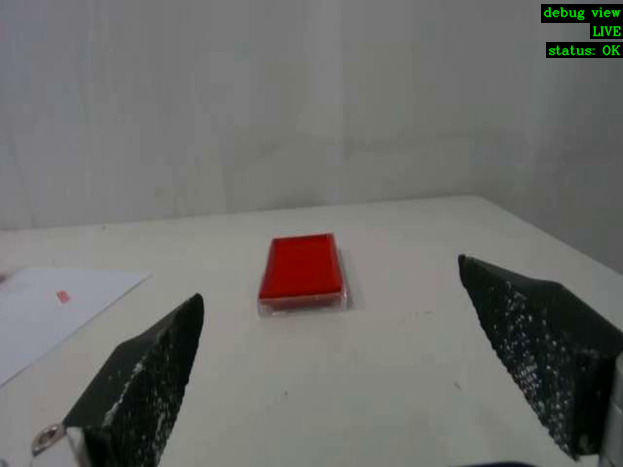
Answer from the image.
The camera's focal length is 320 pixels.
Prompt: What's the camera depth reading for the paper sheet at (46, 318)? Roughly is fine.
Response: 330mm

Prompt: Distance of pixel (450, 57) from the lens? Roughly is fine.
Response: 551mm

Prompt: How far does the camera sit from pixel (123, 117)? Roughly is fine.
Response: 577mm

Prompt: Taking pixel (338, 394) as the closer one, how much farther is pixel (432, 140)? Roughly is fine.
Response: 357mm

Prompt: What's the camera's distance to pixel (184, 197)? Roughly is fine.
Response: 612mm

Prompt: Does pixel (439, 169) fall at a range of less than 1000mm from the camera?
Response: yes

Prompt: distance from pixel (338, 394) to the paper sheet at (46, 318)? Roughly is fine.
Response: 318mm

